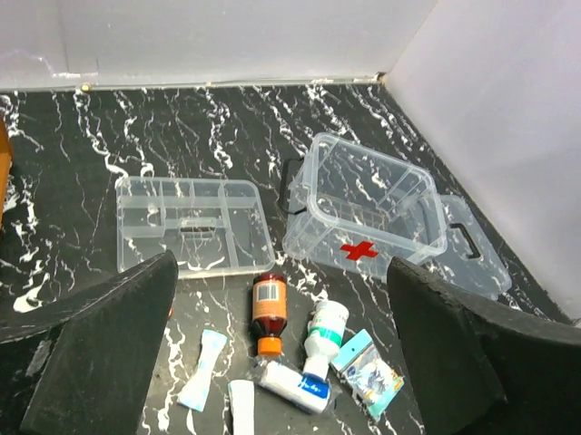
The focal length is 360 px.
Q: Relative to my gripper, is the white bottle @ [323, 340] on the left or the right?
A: right
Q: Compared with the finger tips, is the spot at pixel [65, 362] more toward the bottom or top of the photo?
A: bottom
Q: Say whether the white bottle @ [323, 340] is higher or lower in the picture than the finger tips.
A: lower
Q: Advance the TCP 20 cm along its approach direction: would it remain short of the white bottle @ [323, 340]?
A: no
